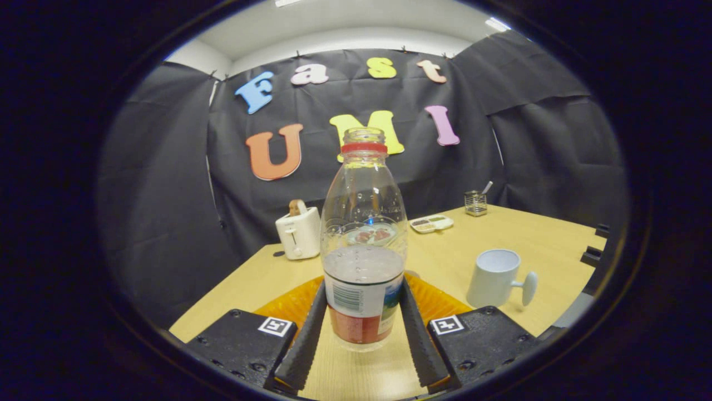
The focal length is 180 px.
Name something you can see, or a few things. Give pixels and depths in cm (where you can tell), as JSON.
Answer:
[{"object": "white cup", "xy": [494, 278], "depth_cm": 15.9}, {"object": "wire holder", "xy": [475, 202]}, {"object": "orange coaster", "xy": [283, 308], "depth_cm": 8.5}, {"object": "small white tray", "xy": [431, 223], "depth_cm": 67.6}, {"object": "clear plastic bottle", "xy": [363, 223]}, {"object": "white toaster", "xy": [299, 233], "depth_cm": 56.6}]

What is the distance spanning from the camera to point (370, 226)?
0.327 ft

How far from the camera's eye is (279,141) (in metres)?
0.815

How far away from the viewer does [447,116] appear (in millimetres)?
875

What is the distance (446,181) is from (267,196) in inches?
37.81

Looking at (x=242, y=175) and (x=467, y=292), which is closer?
(x=467, y=292)

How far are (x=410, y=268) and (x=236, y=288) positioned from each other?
50.7 cm

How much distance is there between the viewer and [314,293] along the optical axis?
0.111 metres

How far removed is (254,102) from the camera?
761 mm

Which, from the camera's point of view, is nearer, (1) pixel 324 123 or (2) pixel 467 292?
(2) pixel 467 292

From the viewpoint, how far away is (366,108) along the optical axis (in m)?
0.851

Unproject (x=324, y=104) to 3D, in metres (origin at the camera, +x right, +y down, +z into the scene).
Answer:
(-0.200, -0.611, 0.824)

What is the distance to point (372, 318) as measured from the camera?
0.097 m

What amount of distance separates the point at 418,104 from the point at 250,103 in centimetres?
101.9

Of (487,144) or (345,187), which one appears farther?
(487,144)

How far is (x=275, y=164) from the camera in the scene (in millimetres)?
821

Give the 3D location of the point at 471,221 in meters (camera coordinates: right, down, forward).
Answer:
(0.429, 0.085, 0.595)

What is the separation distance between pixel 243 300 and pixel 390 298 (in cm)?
43.6
